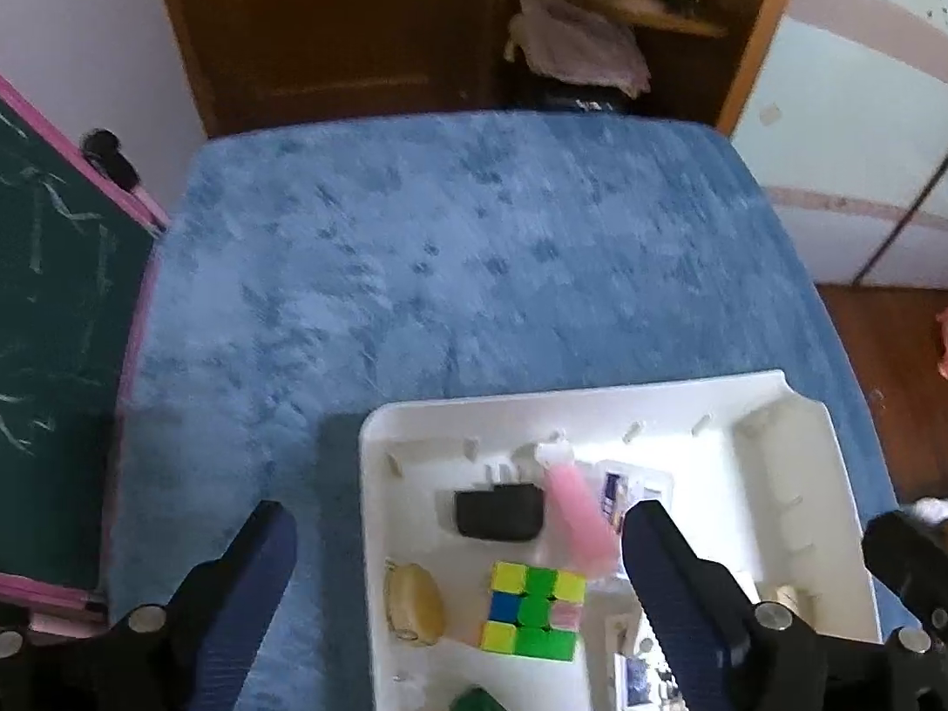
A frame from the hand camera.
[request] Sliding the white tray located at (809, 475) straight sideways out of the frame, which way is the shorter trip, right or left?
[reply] right
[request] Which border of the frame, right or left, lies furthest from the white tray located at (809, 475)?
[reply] left
